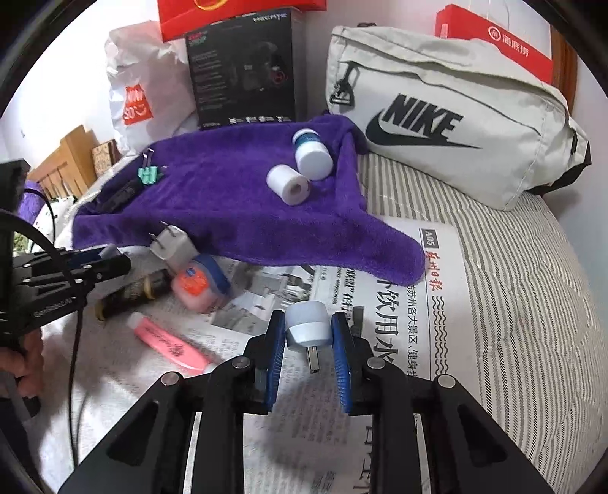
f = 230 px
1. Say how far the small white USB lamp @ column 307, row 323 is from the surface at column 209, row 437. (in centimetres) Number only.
7.0
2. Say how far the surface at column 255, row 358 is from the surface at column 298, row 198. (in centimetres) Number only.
15.6
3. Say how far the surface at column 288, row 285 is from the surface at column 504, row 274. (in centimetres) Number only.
18.9
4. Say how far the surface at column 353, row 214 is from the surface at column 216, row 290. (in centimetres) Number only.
10.0
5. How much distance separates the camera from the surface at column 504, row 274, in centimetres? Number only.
15.5
